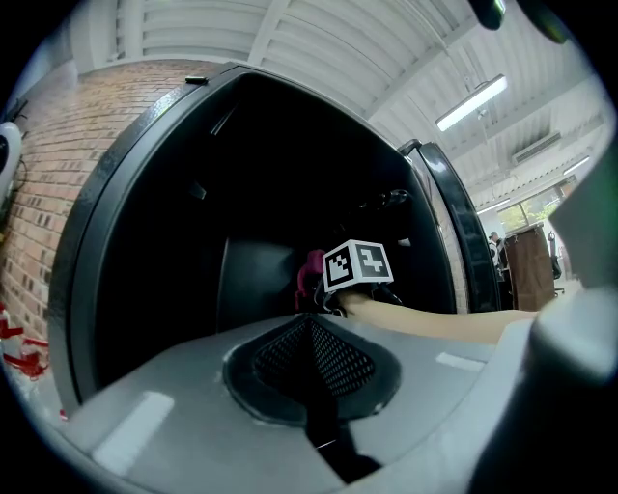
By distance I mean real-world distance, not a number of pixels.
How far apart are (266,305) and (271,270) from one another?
0.286ft

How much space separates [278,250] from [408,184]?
335 mm

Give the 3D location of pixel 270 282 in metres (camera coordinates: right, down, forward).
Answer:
(-0.096, 0.096, 0.351)

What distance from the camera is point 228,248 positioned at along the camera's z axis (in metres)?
0.321

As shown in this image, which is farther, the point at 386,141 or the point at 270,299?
the point at 270,299

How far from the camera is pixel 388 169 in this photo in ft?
0.765

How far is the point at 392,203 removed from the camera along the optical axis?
235 millimetres

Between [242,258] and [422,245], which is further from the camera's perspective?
[242,258]

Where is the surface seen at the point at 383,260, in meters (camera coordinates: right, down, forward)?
(0.113, 0.026, 0.205)

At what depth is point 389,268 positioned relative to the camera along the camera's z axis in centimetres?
20.1

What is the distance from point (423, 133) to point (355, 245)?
2819mm

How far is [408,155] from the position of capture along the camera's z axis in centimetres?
24.9

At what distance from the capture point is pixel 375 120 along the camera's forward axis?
1501 millimetres

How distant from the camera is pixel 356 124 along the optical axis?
17.2 cm

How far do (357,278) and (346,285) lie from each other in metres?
0.020

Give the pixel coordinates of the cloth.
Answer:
(312, 274)

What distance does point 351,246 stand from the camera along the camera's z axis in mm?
201

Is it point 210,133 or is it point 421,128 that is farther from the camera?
point 421,128
